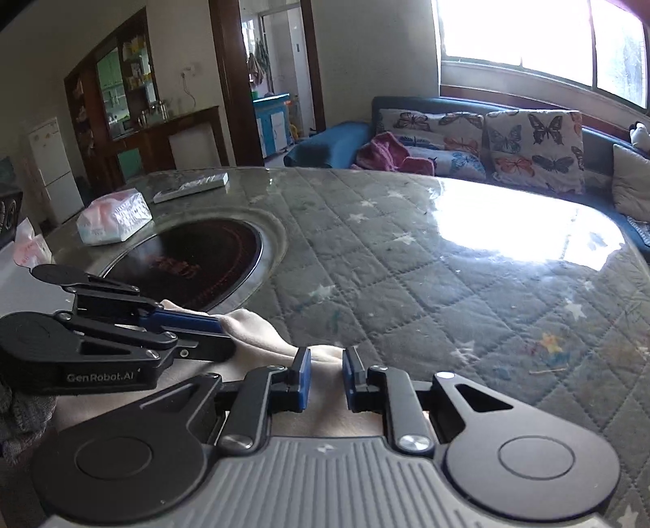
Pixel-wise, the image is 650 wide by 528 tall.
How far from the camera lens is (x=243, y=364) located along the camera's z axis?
18.6cm

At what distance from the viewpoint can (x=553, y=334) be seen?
189 mm

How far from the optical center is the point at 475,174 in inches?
51.48

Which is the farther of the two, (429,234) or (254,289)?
(429,234)

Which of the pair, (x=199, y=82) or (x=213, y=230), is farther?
(x=199, y=82)

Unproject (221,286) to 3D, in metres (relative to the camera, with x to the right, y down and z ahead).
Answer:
(-0.104, 0.005, 0.289)

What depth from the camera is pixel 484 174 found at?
1.321 meters

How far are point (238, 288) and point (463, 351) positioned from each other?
0.674ft

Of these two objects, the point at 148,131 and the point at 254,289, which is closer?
the point at 254,289

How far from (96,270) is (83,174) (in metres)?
4.573

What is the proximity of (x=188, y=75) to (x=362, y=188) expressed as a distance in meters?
2.561

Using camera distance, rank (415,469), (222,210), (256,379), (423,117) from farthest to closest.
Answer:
1. (423,117)
2. (222,210)
3. (256,379)
4. (415,469)

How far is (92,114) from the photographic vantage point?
265.8 centimetres

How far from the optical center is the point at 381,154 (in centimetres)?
130.0

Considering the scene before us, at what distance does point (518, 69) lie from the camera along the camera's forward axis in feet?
5.237

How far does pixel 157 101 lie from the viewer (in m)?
2.014

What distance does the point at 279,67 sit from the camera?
3.411 meters

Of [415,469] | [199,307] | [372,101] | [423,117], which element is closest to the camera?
[415,469]

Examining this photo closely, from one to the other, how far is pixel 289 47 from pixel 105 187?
3.179 metres

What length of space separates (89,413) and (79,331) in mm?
94

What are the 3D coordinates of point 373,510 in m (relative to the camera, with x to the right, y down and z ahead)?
(0.008, 0.036, 0.037)

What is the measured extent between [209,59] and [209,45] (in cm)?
13.0

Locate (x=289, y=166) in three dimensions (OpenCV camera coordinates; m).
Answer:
(-0.153, -0.491, 1.224)
